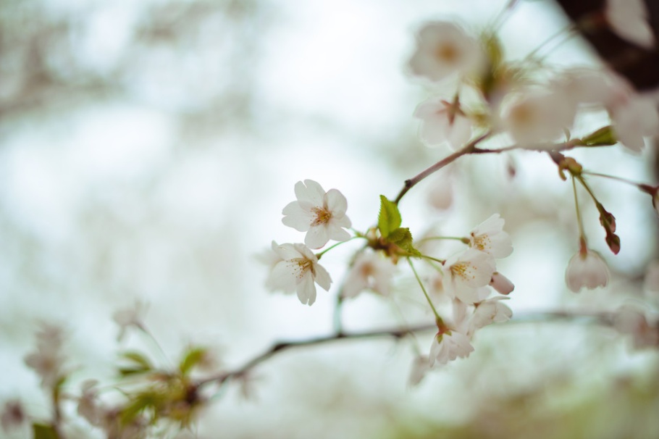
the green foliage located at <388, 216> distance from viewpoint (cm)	29.4
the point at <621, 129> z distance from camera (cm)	27.5
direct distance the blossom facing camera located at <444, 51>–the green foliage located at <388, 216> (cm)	7.6
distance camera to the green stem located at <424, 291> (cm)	30.7
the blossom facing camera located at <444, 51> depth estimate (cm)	28.2
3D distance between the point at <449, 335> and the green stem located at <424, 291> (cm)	2.6
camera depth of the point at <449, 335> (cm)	31.2
